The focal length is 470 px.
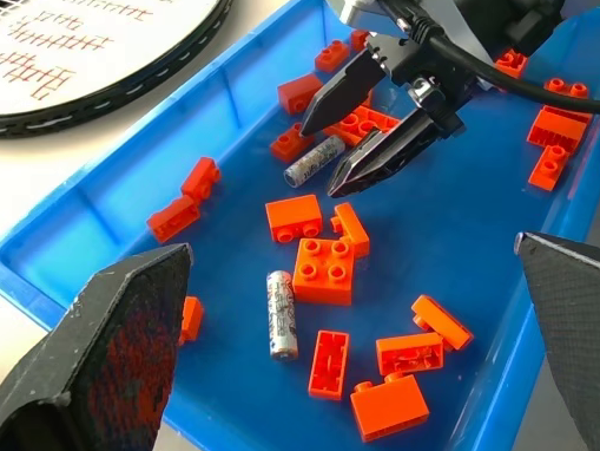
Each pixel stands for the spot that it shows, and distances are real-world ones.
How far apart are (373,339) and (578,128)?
0.179 meters

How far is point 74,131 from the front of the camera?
0.350 meters

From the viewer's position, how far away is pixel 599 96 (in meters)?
0.287

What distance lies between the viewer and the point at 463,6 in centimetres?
21.6

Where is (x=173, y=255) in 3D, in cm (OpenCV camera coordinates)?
(-2.5, 0.6, 9.3)

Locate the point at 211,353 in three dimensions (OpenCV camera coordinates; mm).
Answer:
(-43, 62, 225)

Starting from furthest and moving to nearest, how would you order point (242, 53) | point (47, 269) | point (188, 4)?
point (188, 4), point (242, 53), point (47, 269)

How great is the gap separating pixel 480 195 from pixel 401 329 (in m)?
0.096

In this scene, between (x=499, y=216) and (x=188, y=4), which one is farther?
(x=188, y=4)

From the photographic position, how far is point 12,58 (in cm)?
40.3

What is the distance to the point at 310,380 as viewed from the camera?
0.652 ft

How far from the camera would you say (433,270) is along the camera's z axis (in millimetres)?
238

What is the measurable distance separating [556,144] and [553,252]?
0.723ft

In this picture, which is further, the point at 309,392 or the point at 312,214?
the point at 312,214

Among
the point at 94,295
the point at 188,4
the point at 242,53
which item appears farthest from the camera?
the point at 188,4

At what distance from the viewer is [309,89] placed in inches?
12.61

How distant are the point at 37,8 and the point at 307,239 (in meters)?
0.397

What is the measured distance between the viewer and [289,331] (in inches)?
8.50

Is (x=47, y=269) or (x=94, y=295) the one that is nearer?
(x=94, y=295)

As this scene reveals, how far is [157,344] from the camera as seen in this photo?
80 mm

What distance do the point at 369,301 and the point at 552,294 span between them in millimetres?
149

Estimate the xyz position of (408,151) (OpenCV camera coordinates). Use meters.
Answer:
(0.056, -0.038, 0.237)
